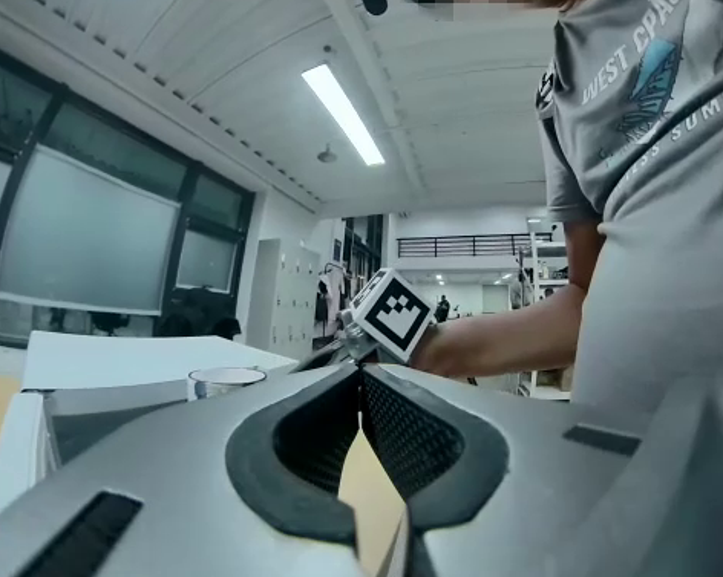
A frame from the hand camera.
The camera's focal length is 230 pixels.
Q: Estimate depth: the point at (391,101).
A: 156.8 centimeters
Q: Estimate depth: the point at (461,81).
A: 136.6 centimeters
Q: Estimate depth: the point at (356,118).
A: 150.8 centimeters
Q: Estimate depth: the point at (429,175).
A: 293.4 centimeters
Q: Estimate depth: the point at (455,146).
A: 223.1 centimeters
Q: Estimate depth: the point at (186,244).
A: 227.9 centimeters
